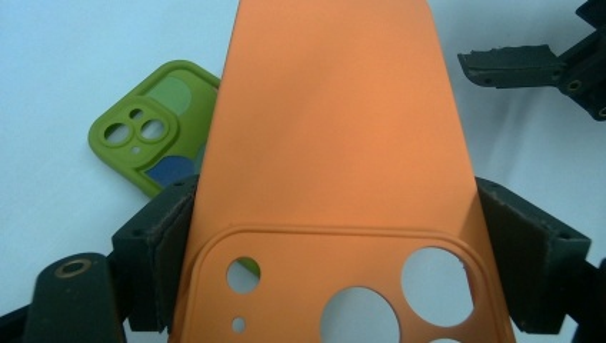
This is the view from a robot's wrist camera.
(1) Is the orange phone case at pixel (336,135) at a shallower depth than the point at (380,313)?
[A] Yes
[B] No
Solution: [A] Yes
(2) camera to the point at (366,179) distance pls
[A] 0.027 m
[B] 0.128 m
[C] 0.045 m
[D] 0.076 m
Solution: [D] 0.076 m
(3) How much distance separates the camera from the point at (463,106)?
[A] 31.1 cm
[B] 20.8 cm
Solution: [B] 20.8 cm
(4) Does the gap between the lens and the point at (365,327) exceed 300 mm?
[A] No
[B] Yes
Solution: [A] No
